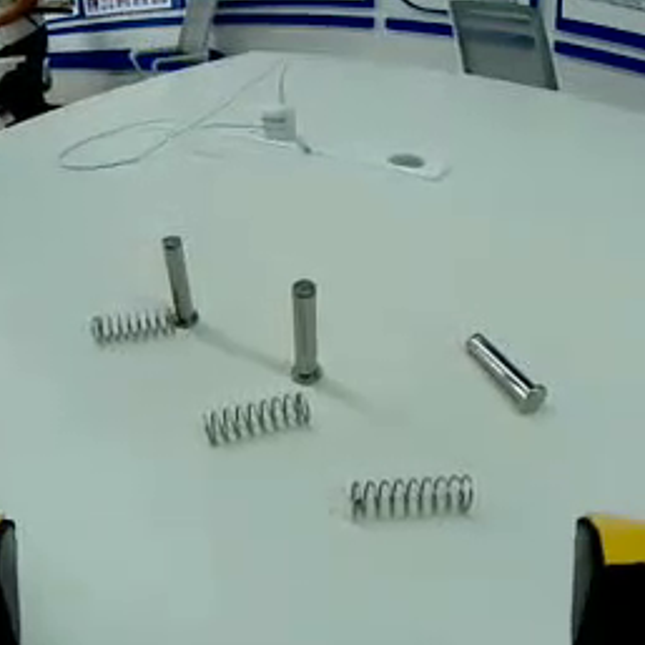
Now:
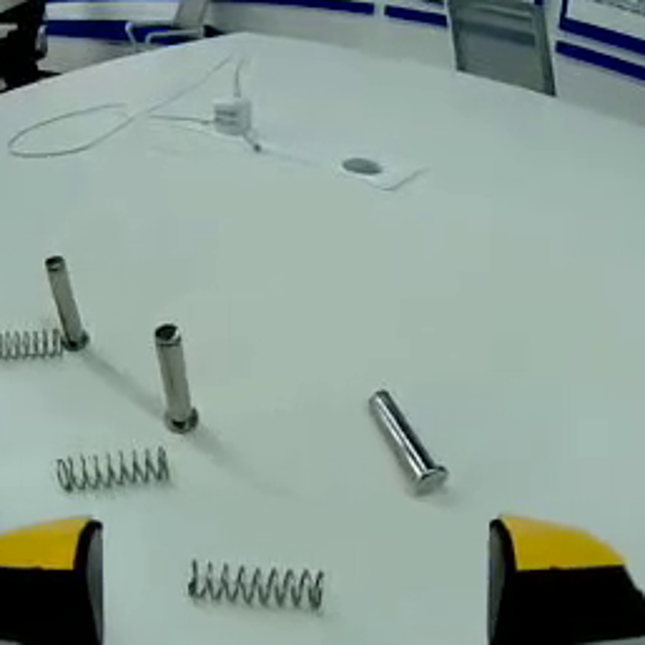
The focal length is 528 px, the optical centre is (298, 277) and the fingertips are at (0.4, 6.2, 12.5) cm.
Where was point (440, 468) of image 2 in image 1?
[540, 387]
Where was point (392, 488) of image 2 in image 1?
[500, 409]
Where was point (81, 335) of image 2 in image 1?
[191, 312]
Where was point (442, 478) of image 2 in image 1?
[543, 396]
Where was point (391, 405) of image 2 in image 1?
[486, 344]
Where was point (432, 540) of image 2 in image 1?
[544, 449]
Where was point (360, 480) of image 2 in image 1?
[470, 406]
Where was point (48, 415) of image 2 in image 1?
[176, 381]
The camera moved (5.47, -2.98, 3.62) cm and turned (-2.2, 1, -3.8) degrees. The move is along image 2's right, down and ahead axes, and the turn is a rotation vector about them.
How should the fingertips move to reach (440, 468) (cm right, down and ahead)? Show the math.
Match in image 1: (540, 387)
Lens distortion: large, but it mostly cancels out here
Without the rotation = (540, 387) rotated by (2.2, -1, 3.8) degrees = (520, 380)
Parallax in y = 380 - 468 = -88 px
Pixels from centre = 380 - 277 = 103 px
Depth = (focal length × move down - pixels from centre × move ahead) / parallax = (528 × (-2.98) - 103 × 3.62) / (-88) = (-1573.44 - 372.86) / (-88) = -1946.3 / (-88) = 22.1 cm
Right of the camera ≈ 6.4 cm
Down from the camera ≈ 8.6 cm
From the fingertips = (right, down, depth) - fingertips = (6.4, 8.6, 22.1) - (0.4, 6.2, 12.5) = (6.0, 2.4, 9.6) cm
Is that point where the fingertips would close? no
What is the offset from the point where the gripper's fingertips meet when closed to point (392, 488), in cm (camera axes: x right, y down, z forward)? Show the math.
Match in image 1: (500, 409)
Lens distortion: too large to triangulate
Estimated depth ≈ 22.4 cm
Right of the camera ≈ 4.3 cm
Down from the camera ≈ 9.6 cm
From the fingertips = (right, down, depth) - fingertips = (4.3, 9.6, 22.4) - (0.4, 6.2, 12.5) = (3.9, 3.4, 9.9) cm
Is that point where the fingertips would close? no
